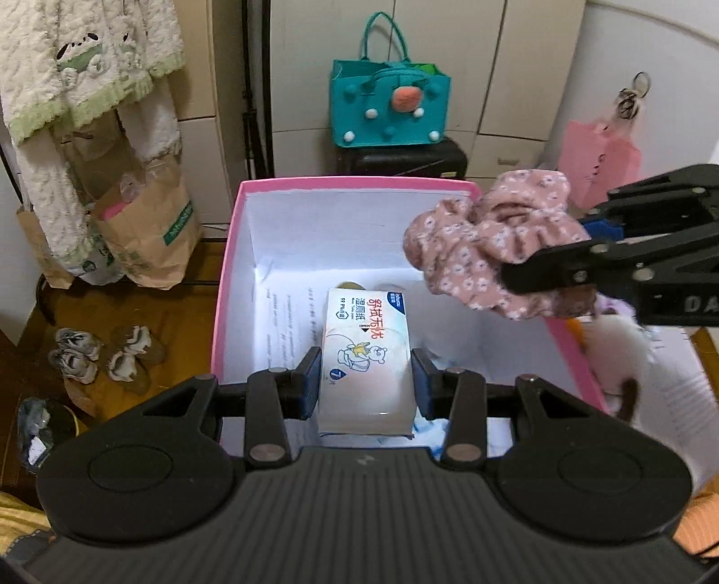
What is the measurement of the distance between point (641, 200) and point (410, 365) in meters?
0.15

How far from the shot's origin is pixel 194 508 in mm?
40

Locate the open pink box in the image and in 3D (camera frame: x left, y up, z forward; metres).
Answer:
(225,279), at (0.080, -0.001, 0.184)

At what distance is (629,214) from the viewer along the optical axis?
134 mm

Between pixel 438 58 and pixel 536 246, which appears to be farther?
pixel 438 58

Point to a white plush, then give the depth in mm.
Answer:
(610, 355), 242 mm

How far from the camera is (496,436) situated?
22.9 centimetres

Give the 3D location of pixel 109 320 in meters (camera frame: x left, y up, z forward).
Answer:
(0.922, -0.156, 0.961)

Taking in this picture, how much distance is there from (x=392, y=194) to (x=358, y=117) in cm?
56.6

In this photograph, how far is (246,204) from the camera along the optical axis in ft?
0.84

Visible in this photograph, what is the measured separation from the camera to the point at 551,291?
0.13 meters

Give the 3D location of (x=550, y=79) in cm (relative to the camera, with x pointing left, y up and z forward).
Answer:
(-67.2, 70.8, 90.4)

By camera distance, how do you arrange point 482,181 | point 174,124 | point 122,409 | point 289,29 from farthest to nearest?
point 482,181 > point 174,124 > point 122,409 > point 289,29

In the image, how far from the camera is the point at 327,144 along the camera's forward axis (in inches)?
38.42

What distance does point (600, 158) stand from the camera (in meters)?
0.80

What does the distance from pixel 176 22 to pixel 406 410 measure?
0.99 metres

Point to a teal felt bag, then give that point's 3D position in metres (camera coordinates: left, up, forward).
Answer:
[388, 108], at (-0.063, 0.410, 0.739)

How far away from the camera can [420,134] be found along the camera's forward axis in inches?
32.09

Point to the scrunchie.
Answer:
(490, 242)

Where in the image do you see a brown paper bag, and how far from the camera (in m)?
[143, 234], 0.771 m

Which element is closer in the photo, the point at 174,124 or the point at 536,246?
the point at 536,246

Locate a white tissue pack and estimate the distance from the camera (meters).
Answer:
[367,355], 0.149 meters

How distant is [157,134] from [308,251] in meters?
0.86
